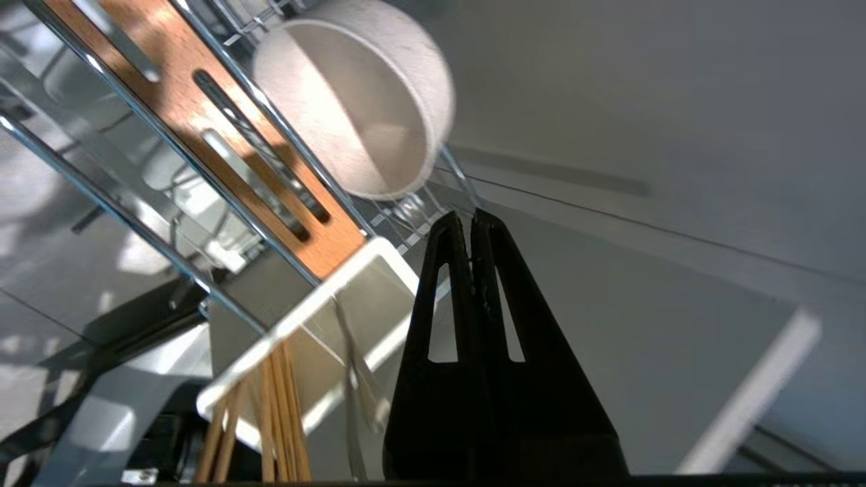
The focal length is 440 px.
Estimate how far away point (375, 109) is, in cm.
26.8
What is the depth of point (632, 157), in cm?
36.1
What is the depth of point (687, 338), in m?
0.228
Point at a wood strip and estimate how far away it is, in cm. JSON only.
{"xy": [332, 241], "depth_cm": 28.3}
